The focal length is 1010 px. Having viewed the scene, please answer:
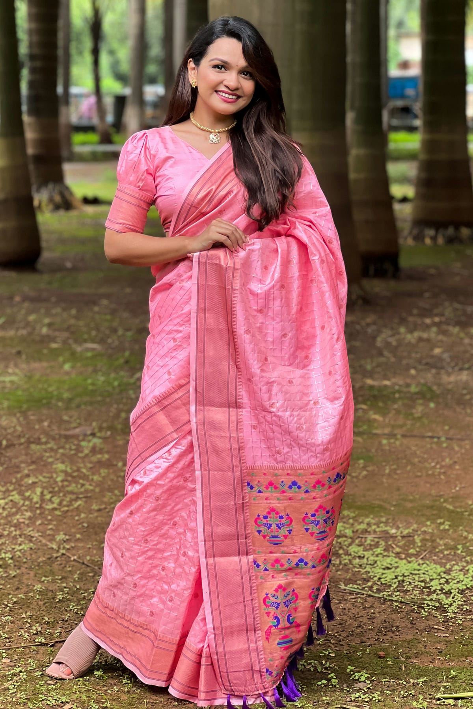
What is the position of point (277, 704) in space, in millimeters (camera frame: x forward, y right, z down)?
(2982, 122, 1033)

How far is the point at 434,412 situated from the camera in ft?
21.0

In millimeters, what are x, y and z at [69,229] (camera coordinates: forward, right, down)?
(15406, -2544, -1907)

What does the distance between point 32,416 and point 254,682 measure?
3734 mm

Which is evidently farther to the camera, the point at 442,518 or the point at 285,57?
the point at 285,57

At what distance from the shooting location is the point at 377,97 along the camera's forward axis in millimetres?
11516

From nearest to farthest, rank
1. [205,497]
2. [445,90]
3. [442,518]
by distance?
1. [205,497]
2. [442,518]
3. [445,90]

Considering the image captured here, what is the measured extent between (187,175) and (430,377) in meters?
4.68

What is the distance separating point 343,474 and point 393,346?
5239mm

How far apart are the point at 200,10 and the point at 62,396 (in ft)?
22.5

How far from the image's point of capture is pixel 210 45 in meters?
2.96

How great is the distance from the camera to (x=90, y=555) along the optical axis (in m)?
4.31

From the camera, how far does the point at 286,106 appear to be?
7.51m

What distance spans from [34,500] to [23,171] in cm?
690

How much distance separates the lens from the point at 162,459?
3.00 metres

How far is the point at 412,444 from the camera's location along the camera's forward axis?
579 cm

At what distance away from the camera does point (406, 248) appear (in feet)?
44.5

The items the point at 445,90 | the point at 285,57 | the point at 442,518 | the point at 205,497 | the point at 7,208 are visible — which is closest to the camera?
the point at 205,497

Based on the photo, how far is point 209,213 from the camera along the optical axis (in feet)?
9.66

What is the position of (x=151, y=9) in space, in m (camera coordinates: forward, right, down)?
(64.31, -5.38, -21.98)

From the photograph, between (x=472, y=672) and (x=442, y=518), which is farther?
(x=442, y=518)

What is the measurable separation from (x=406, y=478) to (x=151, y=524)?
2.54m

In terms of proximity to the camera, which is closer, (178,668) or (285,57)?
(178,668)
